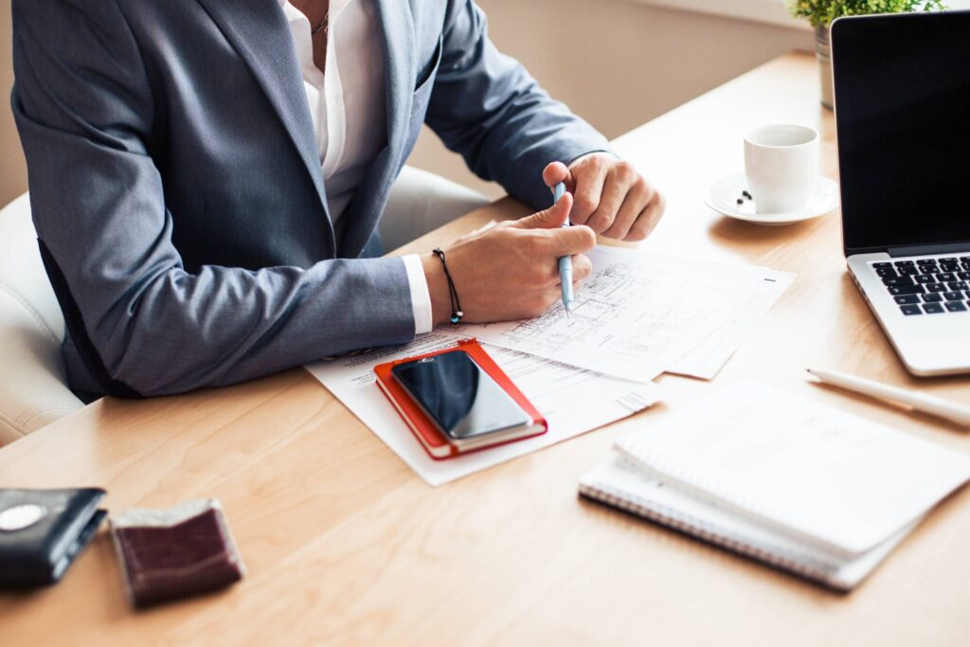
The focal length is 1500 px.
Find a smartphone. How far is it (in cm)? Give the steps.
Position in the image: (459, 396)
Endpoints: (398, 365), (528, 428)
Size in the image = sqrt((528 - 398)^2 + (428 - 365)^2) = 144 px
Actual size ≈ 11.1 cm
Depth = focal length * actual size / size in the image = 1500 * 11.1 / 144 = 115.6 cm
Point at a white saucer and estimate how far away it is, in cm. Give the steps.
Position in the image: (748, 213)
Endpoints: (704, 200), (838, 204)
Size in the image = sqrt((838 - 704)^2 + (204 - 200)^2) = 134 px
Actual size ≈ 13.2 cm
Depth = focal length * actual size / size in the image = 1500 * 13.2 / 134 = 147.8 cm
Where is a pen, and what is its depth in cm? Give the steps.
Position in the image: (565, 259)
Endpoints: (559, 183), (568, 313)
Size in the image = sqrt((568 - 559)^2 + (313 - 183)^2) = 130 px
Actual size ≈ 11.2 cm
Depth = focal length * actual size / size in the image = 1500 * 11.2 / 130 = 129.2 cm
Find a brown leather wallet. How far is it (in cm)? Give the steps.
Position in the image: (175, 551)
Endpoints: (117, 553), (236, 548)
Size in the image = sqrt((236 - 117)^2 + (553 - 548)^2) = 119 px
Actual size ≈ 8.0 cm
Depth = focal length * actual size / size in the image = 1500 * 8.0 / 119 = 100.8 cm
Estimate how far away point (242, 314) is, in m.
1.220
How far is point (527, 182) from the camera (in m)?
1.549
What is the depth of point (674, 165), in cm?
161.3
